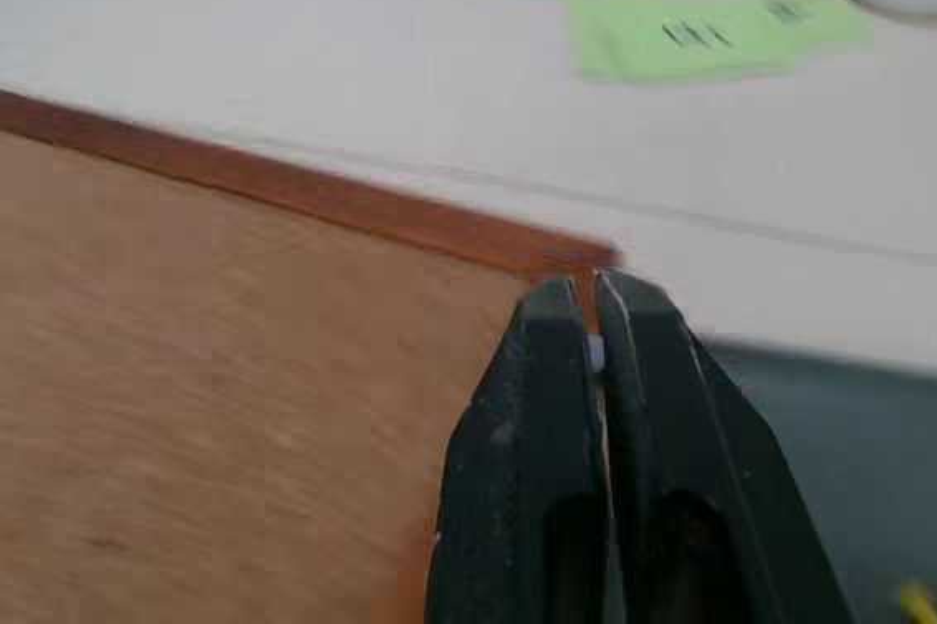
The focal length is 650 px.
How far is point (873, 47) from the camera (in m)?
0.290
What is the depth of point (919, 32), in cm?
30.0
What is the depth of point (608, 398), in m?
0.075
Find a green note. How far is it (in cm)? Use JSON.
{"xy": [634, 37], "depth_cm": 29.6}
